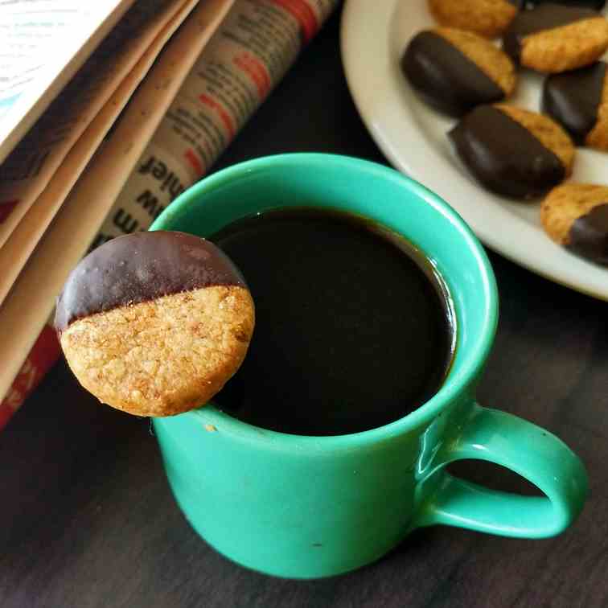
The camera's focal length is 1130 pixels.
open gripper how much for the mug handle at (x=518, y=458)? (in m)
About 0.033m across.

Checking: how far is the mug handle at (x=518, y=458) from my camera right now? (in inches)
About 9.9in.

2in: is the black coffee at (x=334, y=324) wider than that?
yep

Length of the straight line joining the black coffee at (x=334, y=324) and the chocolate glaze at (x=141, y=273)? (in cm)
approx 6.1cm

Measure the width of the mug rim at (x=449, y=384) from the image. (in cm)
7.7cm

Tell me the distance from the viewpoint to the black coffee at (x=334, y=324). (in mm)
Close to 290mm.

